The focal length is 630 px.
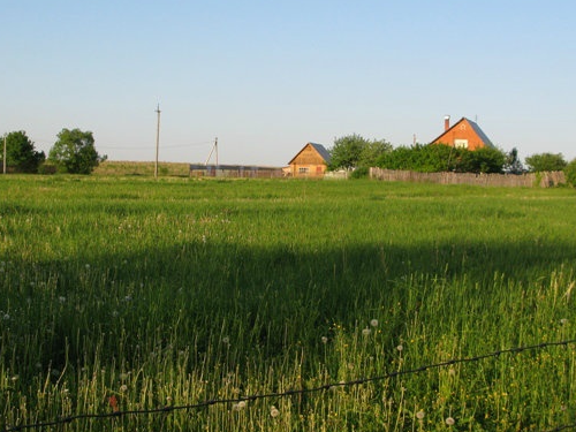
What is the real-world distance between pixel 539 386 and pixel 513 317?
5.79ft

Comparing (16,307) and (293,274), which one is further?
(293,274)

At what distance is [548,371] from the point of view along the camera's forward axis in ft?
17.3

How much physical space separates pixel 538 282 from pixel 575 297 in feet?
3.22

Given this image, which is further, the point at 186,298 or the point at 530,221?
the point at 530,221

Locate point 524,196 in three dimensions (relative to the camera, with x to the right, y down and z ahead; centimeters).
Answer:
(1475, -125, 3975)

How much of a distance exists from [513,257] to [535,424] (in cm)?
706

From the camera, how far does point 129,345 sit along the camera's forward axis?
574 cm

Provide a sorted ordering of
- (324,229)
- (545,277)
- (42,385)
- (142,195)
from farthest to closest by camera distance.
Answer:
(142,195)
(324,229)
(545,277)
(42,385)

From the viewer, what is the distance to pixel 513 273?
9.68 meters

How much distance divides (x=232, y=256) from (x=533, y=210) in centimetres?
1844

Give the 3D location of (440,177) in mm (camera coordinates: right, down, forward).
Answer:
(15672, -3944, 65104)

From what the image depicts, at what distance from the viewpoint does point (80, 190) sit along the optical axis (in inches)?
1331

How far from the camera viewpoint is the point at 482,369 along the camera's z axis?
17.2ft

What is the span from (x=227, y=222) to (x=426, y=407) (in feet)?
39.9

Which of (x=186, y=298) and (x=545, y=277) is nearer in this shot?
(x=186, y=298)

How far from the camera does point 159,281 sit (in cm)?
819

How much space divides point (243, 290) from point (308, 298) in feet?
2.74

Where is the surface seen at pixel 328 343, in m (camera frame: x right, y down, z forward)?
(0.39, 1.23, 6.15)

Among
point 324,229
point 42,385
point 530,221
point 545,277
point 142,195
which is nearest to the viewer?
point 42,385

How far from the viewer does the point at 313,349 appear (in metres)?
6.01

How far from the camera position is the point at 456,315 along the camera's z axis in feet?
22.2

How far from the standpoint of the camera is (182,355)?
5.29m
